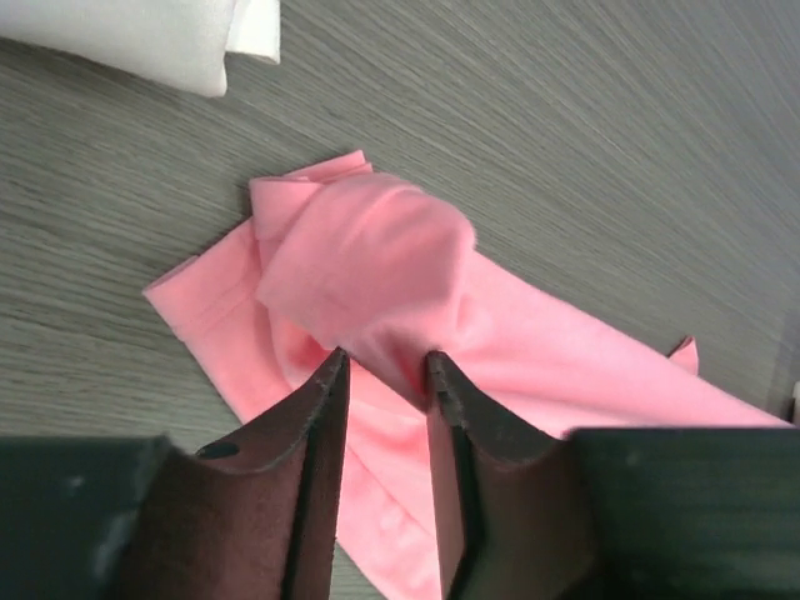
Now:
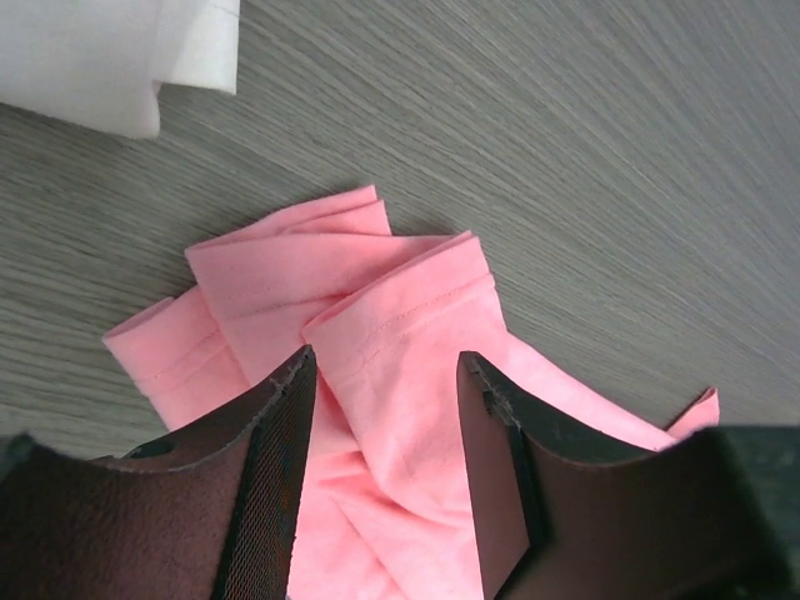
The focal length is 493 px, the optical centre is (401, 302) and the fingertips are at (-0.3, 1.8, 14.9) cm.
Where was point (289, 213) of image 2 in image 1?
[313, 172]
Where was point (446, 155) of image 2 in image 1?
[441, 125]
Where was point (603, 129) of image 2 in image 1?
[574, 102]
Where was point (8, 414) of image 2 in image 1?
[94, 344]
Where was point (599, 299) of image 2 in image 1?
[582, 254]
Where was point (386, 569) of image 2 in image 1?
[398, 502]
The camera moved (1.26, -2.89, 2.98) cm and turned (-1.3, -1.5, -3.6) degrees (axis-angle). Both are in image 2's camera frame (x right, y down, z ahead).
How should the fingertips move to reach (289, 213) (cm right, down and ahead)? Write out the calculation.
In image 1: (313, 172)
Lens distortion: small
Without the rotation = (313, 172) rotated by (1.3, 1.5, 3.6) degrees = (334, 156)
Disparity in y = 156 − 213 = -57 px
Pixels from centre = 156 − 302 = -146 px
Depth = (focal length × move down − pixels from centre × move ahead) / disparity = (493 × (-2.89) − (-146) × 2.98) / (-57) = (-1424.77 − (-435.08)) / (-57) = -989.69 / (-57) = 17.4 cm
Right of the camera = (x − centre x) × depth / focal length = (289 − 401) × 17.4 / 493 = -4.0 cm
Down from the camera = (y − centre y) × depth / focal length = (213 − 302) × 17.4 / 493 = -3.1 cm
From the fingertips = (right, down, depth) − fingertips = (-4.0, -3.1, 17.4) − (-0.3, 1.8, 14.9) = (-3.7, -4.9, 2.5) cm
Would the fingertips close on that exact spot? no
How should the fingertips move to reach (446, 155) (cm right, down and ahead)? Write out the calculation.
In image 1: (441, 125)
Lens distortion: small
Without the rotation = (441, 125) rotated by (1.3, 1.5, 3.6) degrees = (466, 115)
Disparity in y = 115 − 155 = -40 px
Pixels from centre = 115 − 302 = -187 px
Depth = (focal length × move down − pixels from centre × move ahead) / disparity = (493 × (-2.89) − (-187) × 2.98) / (-40) = (-1424.77 − (-557.26)) / (-40) = -867.51 / (-40) = 21.7 cm
Right of the camera = (x − centre x) × depth / focal length = (446 − 401) × 21.7 / 493 = 2.0 cm
Down from the camera = (y − centre y) × depth / focal length = (155 − 302) × 21.7 / 493 = -6.5 cm
From the fingertips = (right, down, depth) − fingertips = (2.0, -6.5, 21.7) − (-0.3, 1.8, 14.9) = (2.3, -8.3, 6.8) cm
Would the fingertips close on that exact spot? no
